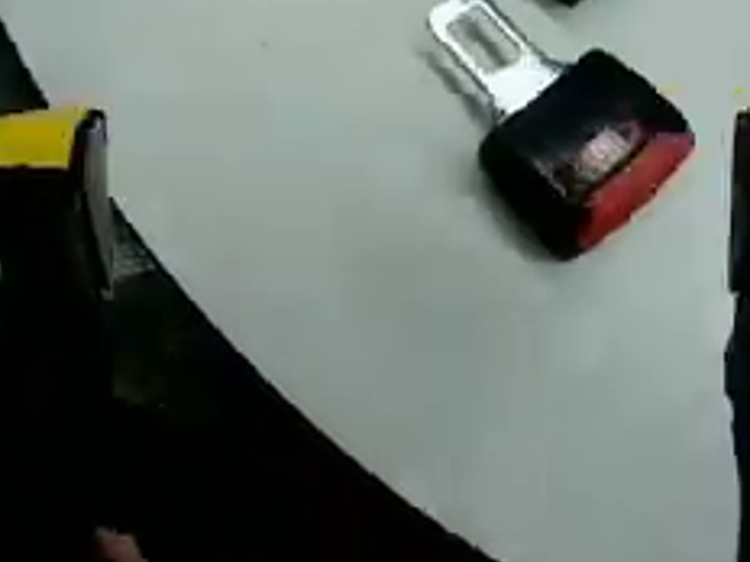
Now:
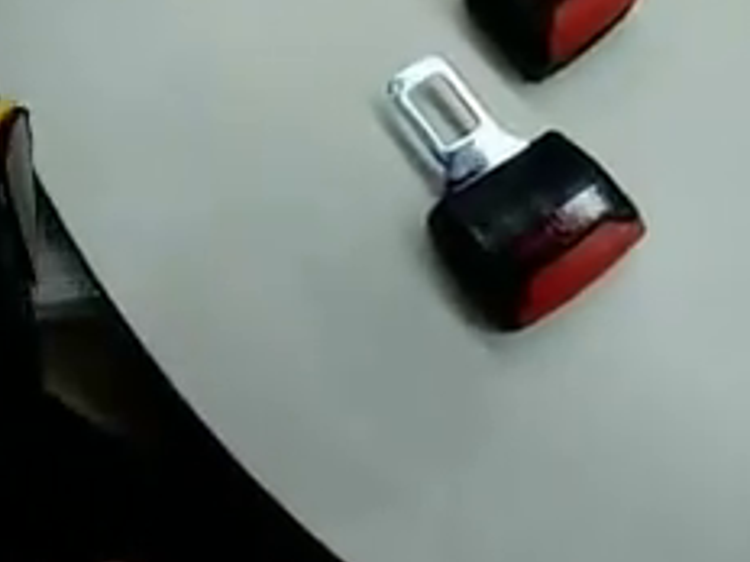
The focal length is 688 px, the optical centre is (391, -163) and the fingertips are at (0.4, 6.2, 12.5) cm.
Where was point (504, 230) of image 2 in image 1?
[556, 154]
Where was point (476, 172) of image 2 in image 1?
[522, 100]
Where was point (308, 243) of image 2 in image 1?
[356, 190]
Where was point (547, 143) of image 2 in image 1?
[590, 63]
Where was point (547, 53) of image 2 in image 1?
out of view
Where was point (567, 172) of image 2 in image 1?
[613, 91]
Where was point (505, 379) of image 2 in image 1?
[563, 305]
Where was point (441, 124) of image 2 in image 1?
[482, 57]
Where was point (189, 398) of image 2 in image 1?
[252, 361]
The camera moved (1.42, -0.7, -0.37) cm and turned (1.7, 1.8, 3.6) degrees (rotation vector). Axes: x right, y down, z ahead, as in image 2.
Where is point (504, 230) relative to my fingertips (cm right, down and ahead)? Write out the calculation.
In image 1: (556, 154)
Lens distortion: too large to triangulate
Depth by eye ~ 16.5 cm
Right of the camera ~ 3.1 cm
Down from the camera ~ 10.8 cm
Offset = (right, down, depth) - fingertips = (3.1, 10.8, 16.5) - (0.4, 6.2, 12.5) = (2.7, 4.6, 4.0) cm
Between the fingers? no
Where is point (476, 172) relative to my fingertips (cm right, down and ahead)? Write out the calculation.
In image 1: (522, 100)
Lens distortion: too large to triangulate
Depth by eye ~ 19.9 cm
Right of the camera ~ 2.7 cm
Down from the camera ~ 10.7 cm
Offset = (right, down, depth) - fingertips = (2.7, 10.7, 19.9) - (0.4, 6.2, 12.5) = (2.3, 4.5, 7.4) cm
Between the fingers? no
